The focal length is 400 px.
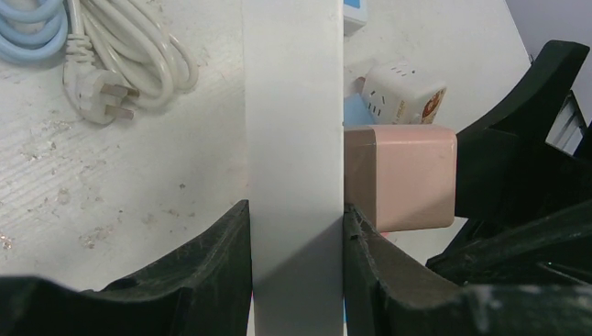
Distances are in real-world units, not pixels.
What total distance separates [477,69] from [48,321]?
583 millimetres

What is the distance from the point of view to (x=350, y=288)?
105 millimetres

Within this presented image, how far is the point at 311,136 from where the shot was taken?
0.122 m

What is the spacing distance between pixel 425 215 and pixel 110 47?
0.242 meters

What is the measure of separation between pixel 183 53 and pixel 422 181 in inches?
8.66

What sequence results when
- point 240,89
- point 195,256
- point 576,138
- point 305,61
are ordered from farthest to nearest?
point 576,138
point 240,89
point 305,61
point 195,256

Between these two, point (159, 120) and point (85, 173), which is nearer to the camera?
point (85, 173)

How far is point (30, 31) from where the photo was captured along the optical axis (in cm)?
24.6

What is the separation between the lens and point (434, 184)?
149 millimetres

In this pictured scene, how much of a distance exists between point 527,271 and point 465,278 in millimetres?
20

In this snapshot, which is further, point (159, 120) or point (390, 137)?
point (159, 120)

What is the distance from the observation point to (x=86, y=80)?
0.246 metres

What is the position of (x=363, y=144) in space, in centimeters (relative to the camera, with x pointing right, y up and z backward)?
(2.5, 0.9, -14.6)

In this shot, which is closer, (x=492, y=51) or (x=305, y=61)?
(x=305, y=61)

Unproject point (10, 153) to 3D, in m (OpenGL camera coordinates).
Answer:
(-0.173, 0.009, -0.247)

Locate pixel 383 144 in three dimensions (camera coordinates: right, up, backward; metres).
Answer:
(0.032, 0.009, -0.144)

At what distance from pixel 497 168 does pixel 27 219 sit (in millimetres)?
272

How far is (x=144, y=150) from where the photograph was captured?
0.289 m

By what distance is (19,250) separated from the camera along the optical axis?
0.243 m

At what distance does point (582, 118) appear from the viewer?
685mm

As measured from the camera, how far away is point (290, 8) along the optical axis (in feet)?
0.373

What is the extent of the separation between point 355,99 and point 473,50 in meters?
0.270

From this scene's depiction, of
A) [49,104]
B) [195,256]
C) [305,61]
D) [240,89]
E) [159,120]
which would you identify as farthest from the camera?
[240,89]
